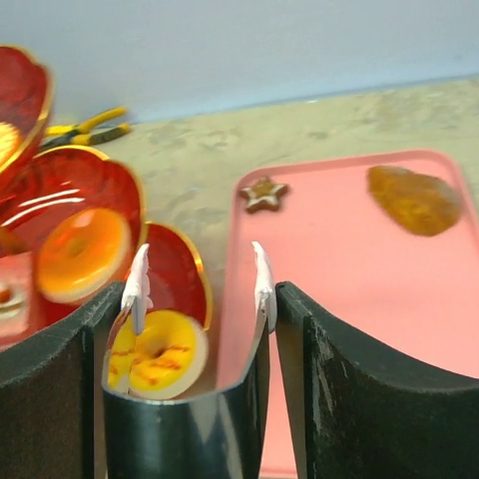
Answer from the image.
Which way should I slide the picture under the crop box to centre the yellow doughnut at (x=164, y=354), left or right? -> right
Which side of the orange pastry at (x=84, y=253), left or right in the image, would need padding to protect it from a sideways knock against the yellow doughnut at (x=164, y=354)? -> right
